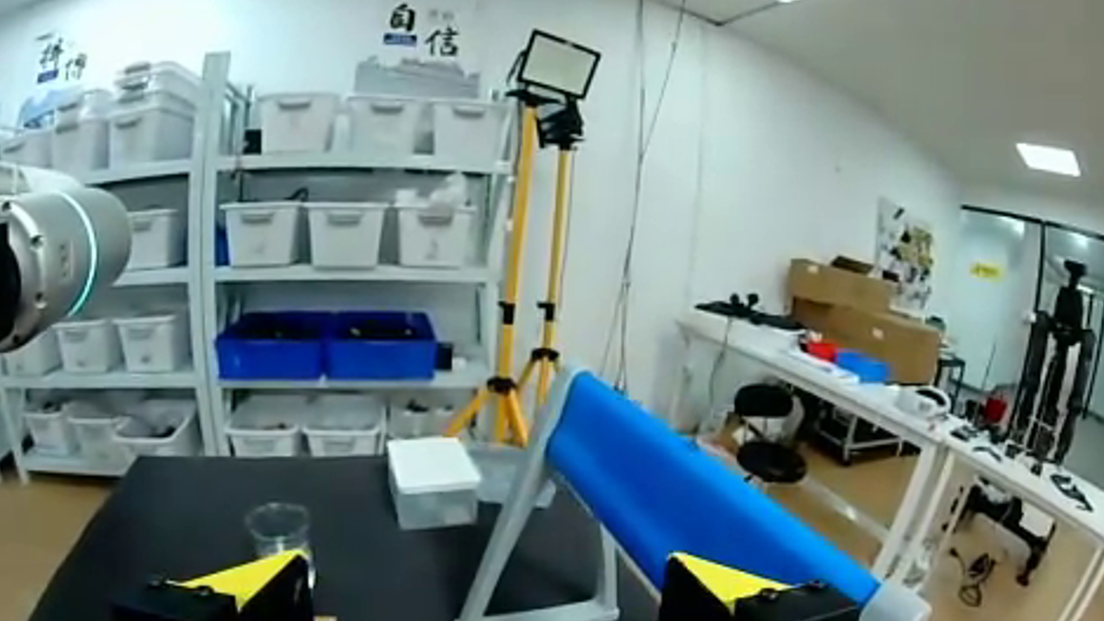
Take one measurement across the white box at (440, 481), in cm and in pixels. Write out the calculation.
True size ≈ 11.0 cm
Endpoints: (392, 487), (481, 476)
Size in pixels = √((481 − 392)² + (487 − 476)²) = 90 px
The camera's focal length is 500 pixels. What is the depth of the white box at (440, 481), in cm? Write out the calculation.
Depth = focal length × true size / size in pixels = 500 × 11.0 / 90 = 61.1 cm
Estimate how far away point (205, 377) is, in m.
1.71
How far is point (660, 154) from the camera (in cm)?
244.2
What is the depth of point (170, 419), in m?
1.85
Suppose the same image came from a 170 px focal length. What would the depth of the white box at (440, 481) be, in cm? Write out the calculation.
Depth = focal length × true size / size in pixels = 170 × 11.0 / 90 = 20.8 cm
